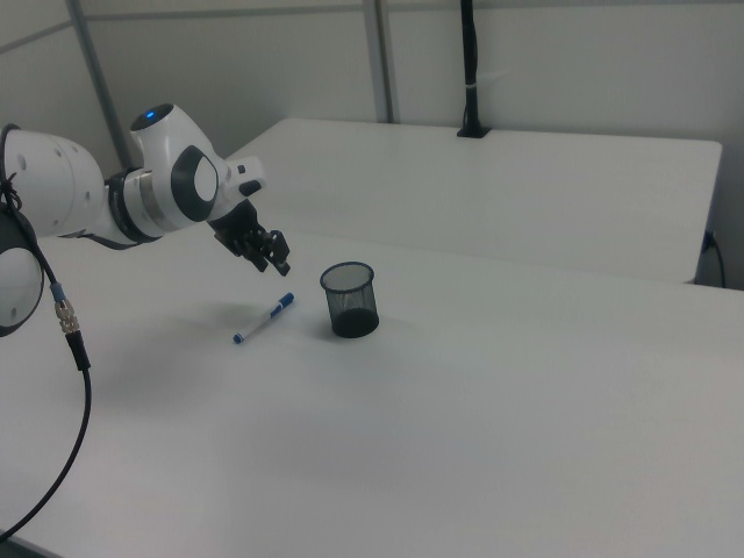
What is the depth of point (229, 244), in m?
1.214
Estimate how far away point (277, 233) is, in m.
1.138
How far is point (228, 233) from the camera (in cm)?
111.9
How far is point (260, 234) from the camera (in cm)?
114.3
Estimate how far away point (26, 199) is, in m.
0.671
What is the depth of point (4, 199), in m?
0.649
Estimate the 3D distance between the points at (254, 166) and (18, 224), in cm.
49.7
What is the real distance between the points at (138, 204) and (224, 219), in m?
0.171
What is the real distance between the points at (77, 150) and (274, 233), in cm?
42.5
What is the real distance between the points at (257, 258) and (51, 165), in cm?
55.9
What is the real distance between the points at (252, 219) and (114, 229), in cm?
23.1
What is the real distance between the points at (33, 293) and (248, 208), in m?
0.530
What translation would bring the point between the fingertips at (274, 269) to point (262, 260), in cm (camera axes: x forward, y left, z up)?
0.8, 2.4, 1.5
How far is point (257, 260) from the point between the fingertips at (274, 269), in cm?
3.4
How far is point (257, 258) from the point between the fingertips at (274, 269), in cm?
3.5
